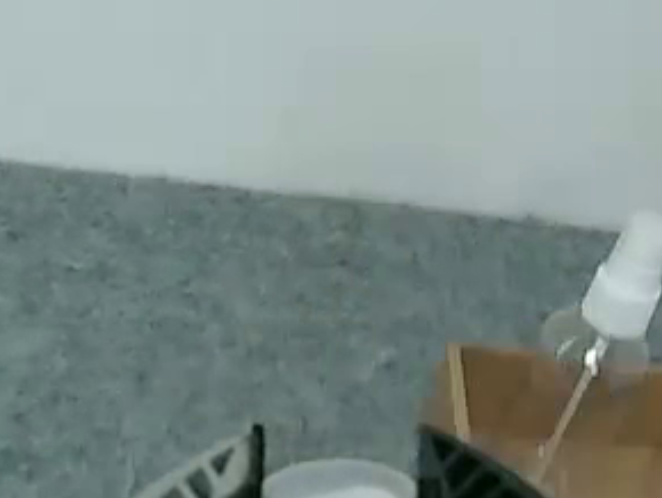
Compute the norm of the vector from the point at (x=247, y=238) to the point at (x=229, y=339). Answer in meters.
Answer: roughly 0.060 meters
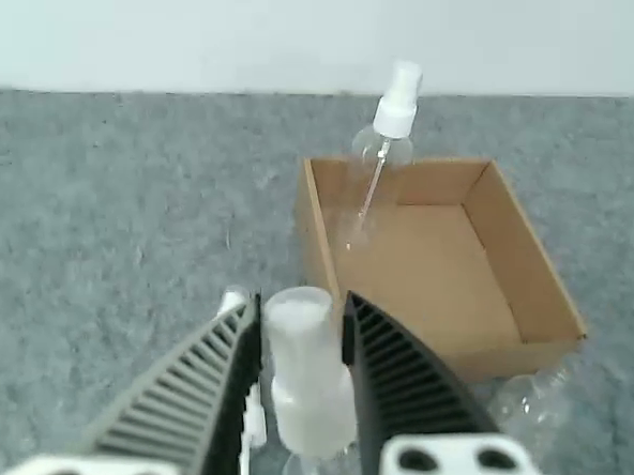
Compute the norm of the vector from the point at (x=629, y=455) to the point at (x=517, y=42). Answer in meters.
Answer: roughly 0.425 meters
